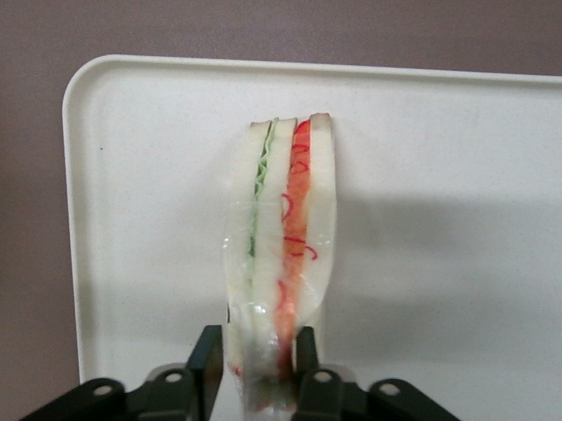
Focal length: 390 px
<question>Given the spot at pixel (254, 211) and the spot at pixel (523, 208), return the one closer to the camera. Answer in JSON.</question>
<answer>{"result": "spot at pixel (254, 211)"}</answer>
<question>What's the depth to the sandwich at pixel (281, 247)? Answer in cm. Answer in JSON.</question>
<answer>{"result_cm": 15.7}</answer>
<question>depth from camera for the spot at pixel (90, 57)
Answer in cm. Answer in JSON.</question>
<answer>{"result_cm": 23.1}</answer>
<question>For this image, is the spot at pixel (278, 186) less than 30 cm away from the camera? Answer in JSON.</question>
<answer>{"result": true}</answer>
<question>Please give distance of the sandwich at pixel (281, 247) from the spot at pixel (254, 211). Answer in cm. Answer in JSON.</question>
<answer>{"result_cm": 2.1}</answer>
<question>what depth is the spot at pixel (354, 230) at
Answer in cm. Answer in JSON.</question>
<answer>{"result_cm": 22.9}</answer>
